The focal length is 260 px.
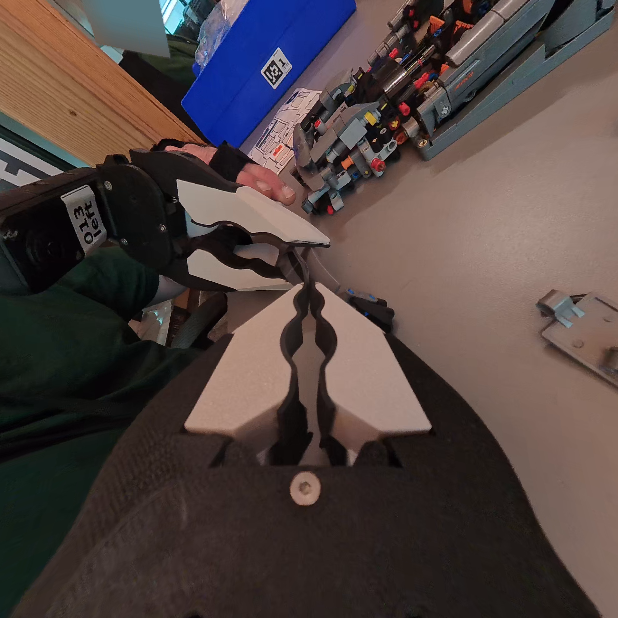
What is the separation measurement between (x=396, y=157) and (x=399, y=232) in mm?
70

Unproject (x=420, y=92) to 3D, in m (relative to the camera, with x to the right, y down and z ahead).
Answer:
(0.075, -0.145, 0.174)

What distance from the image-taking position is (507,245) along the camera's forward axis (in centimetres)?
13.2

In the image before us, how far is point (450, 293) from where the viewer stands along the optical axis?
141mm

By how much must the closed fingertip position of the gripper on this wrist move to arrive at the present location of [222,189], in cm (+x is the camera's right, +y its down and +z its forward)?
(-5.3, -5.8, 0.5)

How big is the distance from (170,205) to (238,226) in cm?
4.9

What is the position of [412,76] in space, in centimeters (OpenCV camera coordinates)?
(6.9, -15.7, 17.5)

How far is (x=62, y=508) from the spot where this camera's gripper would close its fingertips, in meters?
0.293

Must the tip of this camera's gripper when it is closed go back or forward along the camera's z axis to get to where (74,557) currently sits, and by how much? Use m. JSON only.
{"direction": "back", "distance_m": 0.109}

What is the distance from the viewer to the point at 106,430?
28.1 cm

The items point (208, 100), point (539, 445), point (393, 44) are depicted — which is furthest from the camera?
point (208, 100)

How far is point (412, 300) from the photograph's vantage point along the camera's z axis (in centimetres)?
15.4

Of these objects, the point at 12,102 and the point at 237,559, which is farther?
the point at 12,102

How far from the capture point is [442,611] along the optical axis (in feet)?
0.120

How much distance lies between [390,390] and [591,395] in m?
0.084

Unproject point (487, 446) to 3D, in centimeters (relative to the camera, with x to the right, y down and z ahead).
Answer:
(4.2, 3.2, 6.0)

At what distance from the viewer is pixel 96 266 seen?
1.210ft

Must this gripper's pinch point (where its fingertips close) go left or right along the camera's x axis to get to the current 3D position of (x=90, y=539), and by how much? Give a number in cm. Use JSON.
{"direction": "left", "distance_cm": 3.9}

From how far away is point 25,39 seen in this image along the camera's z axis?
1.448 ft

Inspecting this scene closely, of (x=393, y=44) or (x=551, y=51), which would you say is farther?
(x=393, y=44)

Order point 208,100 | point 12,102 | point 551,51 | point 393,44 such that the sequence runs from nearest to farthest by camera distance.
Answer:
1. point 551,51
2. point 393,44
3. point 208,100
4. point 12,102

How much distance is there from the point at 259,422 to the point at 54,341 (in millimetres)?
353

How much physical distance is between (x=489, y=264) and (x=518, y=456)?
88mm

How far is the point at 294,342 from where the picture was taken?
0.104 m

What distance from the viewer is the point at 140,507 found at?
0.047m

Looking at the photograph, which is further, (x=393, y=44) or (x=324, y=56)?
(x=324, y=56)

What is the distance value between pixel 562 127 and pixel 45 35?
0.786 m
